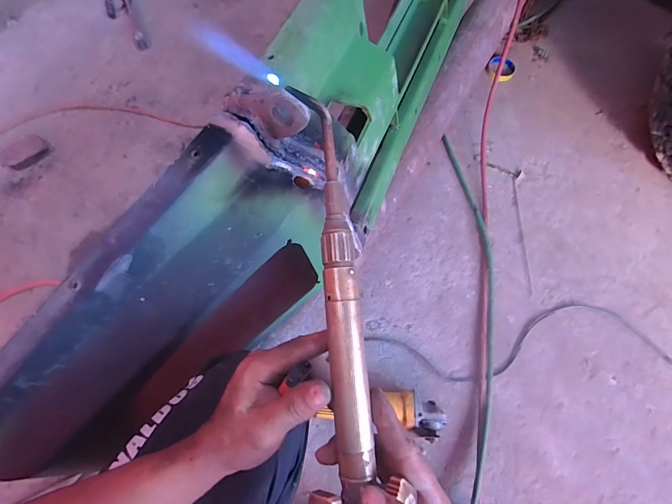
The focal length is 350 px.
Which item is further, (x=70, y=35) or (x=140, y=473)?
(x=70, y=35)

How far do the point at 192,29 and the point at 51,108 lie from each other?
0.46m

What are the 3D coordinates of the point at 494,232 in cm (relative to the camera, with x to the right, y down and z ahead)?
(40.4, -5.0, 90.1)

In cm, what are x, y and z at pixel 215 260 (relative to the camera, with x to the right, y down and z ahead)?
(-14.3, 1.0, 42.0)

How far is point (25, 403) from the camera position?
401 mm

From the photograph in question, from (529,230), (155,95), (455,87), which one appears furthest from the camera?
(155,95)

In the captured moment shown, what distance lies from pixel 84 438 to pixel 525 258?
3.051ft

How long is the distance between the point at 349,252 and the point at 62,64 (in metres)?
1.23

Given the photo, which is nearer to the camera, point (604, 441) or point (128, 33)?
point (604, 441)

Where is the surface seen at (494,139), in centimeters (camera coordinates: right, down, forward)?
(44.6, -31.6, 99.1)

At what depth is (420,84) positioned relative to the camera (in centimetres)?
66.7

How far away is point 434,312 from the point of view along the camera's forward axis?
837 millimetres

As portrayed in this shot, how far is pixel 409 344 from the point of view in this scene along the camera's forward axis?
80.8cm

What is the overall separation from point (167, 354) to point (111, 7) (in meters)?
1.18

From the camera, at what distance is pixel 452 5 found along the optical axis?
740 mm

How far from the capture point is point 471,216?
912 millimetres

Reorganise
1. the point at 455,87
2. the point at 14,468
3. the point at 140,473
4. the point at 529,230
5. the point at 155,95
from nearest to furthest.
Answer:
the point at 140,473 < the point at 14,468 < the point at 455,87 < the point at 529,230 < the point at 155,95

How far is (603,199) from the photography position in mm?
924

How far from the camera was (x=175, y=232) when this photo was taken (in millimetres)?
399

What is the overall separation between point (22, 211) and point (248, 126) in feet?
2.83

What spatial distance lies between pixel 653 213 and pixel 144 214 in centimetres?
114.8

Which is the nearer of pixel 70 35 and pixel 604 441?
pixel 604 441

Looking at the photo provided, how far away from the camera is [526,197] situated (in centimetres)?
93.4
